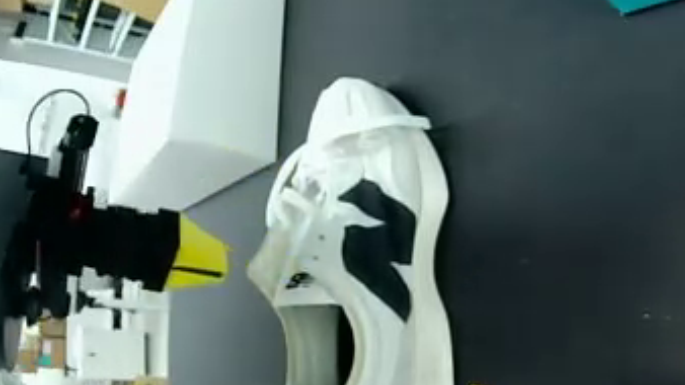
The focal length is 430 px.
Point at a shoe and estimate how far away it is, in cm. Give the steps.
Position in the image: (361, 195)
Endpoints: (249, 263), (432, 257)
Size in the image = sqrt((432 - 249)**2 + (263 - 257)**2) = 183 px
Actual size ~ 12.9 cm
Distance = focal length * actual size / size in the image = 430 * 12.9 / 183 = 30.3 cm
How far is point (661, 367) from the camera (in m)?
0.168
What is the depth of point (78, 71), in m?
4.101
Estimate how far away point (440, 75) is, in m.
0.322
